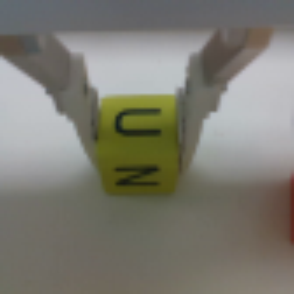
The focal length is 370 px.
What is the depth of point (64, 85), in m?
0.14
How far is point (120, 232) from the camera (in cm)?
16.5
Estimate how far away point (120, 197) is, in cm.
17.5
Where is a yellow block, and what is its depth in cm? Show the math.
Position in the image: (138, 145)
Opposite edges: (99, 145), (176, 145)
Apparent span = 176 - 99 = 77 px
Physical span ≈ 3.4 cm
Distance = focal length × physical span / apparent span = 370 × 3.4 / 77 = 16.3 cm
